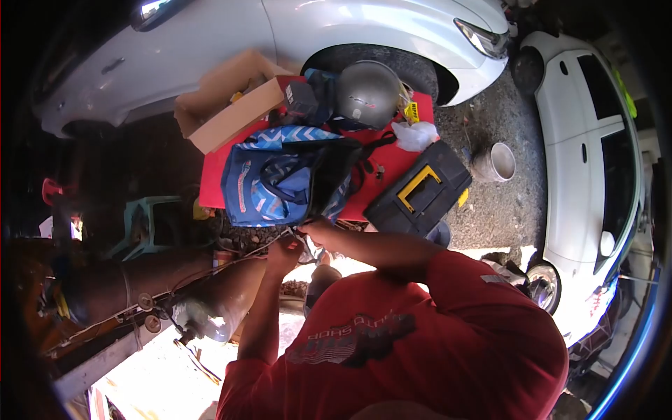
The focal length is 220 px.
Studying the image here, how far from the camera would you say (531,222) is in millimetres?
1589

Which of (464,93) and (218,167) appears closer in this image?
(218,167)

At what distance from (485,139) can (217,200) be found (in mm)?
2166

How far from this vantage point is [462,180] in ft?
2.13

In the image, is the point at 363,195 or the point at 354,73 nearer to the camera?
the point at 354,73

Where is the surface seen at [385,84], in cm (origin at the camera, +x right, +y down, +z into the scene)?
(15.4, -41.5, 59.6)

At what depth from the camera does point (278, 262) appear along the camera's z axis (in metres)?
0.51

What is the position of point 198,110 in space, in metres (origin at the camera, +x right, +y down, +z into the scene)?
(-0.577, -0.423, 0.678)

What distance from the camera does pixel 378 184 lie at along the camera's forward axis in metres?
0.81

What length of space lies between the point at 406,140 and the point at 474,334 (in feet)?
2.27

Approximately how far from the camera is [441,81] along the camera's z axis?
0.97 metres

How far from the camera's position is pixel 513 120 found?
1621mm

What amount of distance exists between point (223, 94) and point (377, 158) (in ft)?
2.31

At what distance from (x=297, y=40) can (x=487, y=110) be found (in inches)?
78.96

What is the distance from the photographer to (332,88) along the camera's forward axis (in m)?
0.66

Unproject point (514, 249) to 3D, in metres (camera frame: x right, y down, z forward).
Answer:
(1.732, 0.364, 1.571)

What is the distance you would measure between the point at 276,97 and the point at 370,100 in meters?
0.31

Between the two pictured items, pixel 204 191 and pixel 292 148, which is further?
pixel 204 191

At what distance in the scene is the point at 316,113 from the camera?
626 millimetres

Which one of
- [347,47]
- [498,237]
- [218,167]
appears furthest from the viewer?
[498,237]

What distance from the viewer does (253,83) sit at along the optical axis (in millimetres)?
747

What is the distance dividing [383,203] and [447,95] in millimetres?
922

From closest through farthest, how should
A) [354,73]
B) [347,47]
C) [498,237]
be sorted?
[354,73], [347,47], [498,237]
